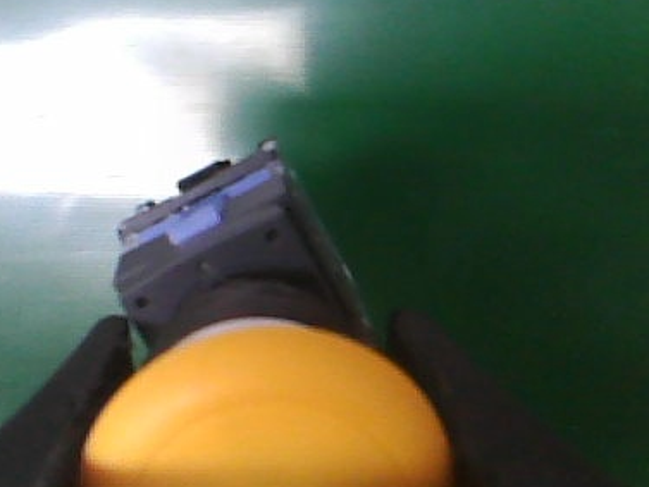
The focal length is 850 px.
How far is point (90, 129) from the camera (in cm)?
20.7
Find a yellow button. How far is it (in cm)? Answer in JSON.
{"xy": [269, 453], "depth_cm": 7.3}
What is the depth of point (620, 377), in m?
0.205
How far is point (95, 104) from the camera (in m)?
0.207
